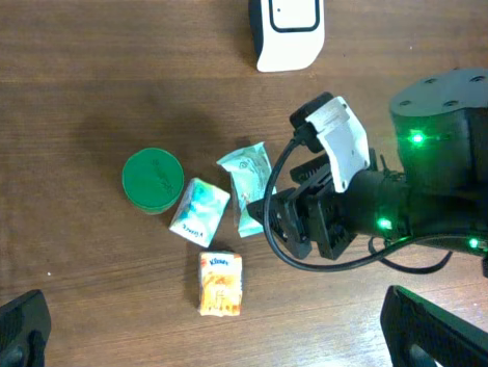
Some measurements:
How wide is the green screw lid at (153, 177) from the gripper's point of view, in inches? I'd estimate 2.6in.
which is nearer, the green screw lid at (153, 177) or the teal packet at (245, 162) the green screw lid
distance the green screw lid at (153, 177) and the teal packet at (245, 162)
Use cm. I get 12.1cm.
